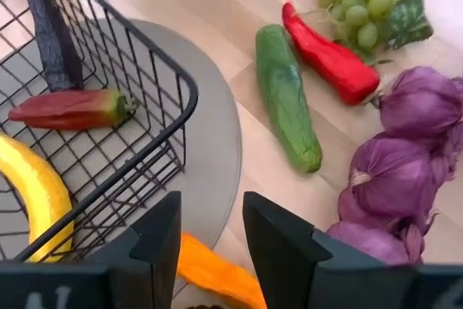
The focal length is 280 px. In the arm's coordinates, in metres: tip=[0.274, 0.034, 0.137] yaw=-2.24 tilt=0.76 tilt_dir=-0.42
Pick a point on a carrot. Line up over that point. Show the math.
Carrot: pixel (216, 270)
Spot straight below the gripper: (242, 234)
Error right in the picture: about -0.020 m
Error up in the picture: about -0.029 m
Picture right, in the arm's axes = (cos(yaw), sin(yaw)) = (cos(-2.24), sin(-2.24)) = (-0.620, -0.784)
Picture up, in the arm's axes = (-sin(yaw), cos(yaw)) = (0.784, -0.620)
Move = error right * picture right + error up * picture up = -0.020 * (-0.620, -0.784) + (-0.029) * (0.784, -0.620) = (-0.010, 0.034) m
Target = tip + move = (0.274, 0.034) + (-0.010, 0.034) = (0.264, 0.068) m
Distance to move = sqrt((-0.010)^2 + 0.034^2) = 0.035 m
Lined up before moving (within 0.02 m)? 0.035 >= 0.02, so no
